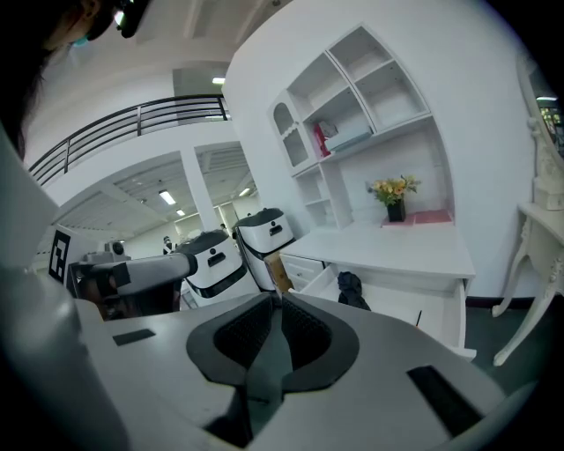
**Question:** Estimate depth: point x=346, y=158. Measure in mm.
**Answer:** It's roughly 873 mm from the lens.

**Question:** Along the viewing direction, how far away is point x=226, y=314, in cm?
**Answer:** 7 cm from the camera.

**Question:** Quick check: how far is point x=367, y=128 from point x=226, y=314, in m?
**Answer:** Estimated: 0.79 m.

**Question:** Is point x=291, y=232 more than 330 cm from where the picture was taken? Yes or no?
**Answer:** No.

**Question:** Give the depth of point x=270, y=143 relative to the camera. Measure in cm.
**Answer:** Estimated at 139 cm.

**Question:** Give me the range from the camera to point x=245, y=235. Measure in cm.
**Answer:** The depth is 137 cm.

